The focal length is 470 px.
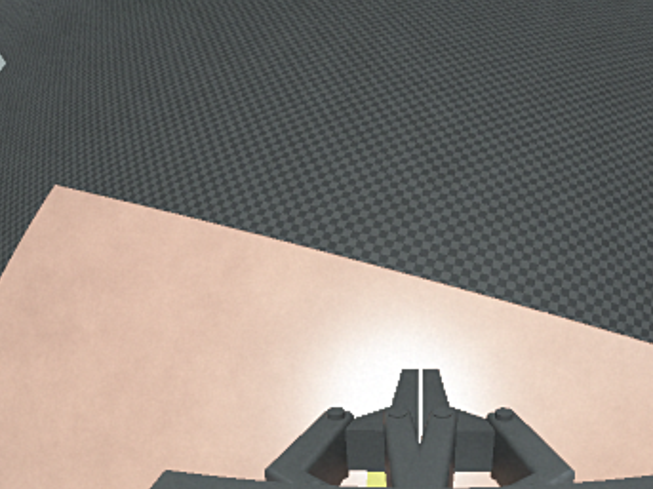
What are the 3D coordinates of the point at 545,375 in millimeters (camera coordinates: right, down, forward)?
(174, 104, 339)

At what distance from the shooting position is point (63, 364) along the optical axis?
1.363 feet

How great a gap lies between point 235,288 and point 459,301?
199 mm

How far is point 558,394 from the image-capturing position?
1.077 feet

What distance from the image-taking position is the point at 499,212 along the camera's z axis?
1.218 m

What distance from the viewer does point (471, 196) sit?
1256 millimetres

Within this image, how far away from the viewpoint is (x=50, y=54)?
2.159 meters

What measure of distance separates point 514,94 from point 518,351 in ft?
4.387

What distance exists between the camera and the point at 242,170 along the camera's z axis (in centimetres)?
142.9

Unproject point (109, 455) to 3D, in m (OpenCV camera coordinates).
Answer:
(-0.200, 0.176, 0.362)

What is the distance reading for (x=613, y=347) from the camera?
1.113ft

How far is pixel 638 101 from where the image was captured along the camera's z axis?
1390mm

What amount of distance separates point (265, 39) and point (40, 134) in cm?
102.4

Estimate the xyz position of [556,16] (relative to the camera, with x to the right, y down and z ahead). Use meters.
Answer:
(0.921, -1.014, 1.698)

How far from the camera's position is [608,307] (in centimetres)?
102.9
